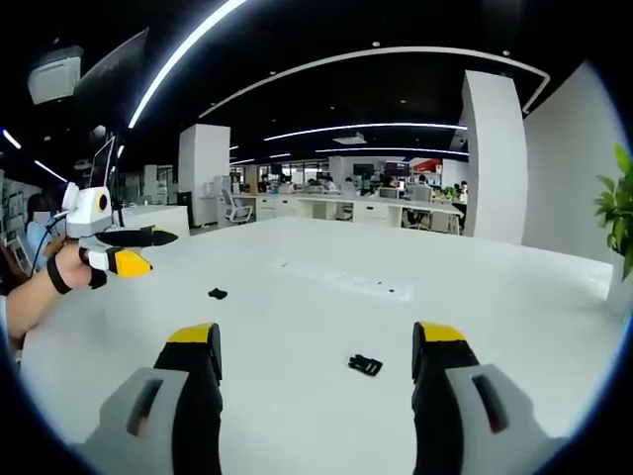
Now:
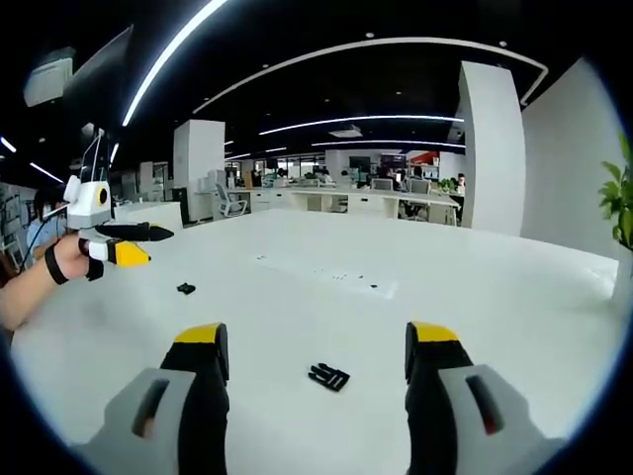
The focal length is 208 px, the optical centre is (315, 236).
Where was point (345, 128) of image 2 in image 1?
[349, 135]
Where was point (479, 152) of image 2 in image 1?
[481, 160]
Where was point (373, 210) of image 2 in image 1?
[378, 218]
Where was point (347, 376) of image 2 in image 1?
[380, 364]
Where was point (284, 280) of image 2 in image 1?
[310, 285]
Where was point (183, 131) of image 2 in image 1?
[188, 135]
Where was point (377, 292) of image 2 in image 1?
[394, 296]
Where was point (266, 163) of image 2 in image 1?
[270, 169]
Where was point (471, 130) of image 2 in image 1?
[474, 137]
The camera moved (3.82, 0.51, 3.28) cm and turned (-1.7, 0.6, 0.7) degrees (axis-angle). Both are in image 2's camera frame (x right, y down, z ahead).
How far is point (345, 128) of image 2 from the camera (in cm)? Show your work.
Same point in image 1: (349, 135)
Lens distortion: too large to triangulate
Depth by eye ≈ 488.3 cm
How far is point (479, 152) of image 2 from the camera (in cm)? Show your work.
Same point in image 1: (481, 160)
Lens distortion: too large to triangulate
Depth by eye ≈ 186.6 cm
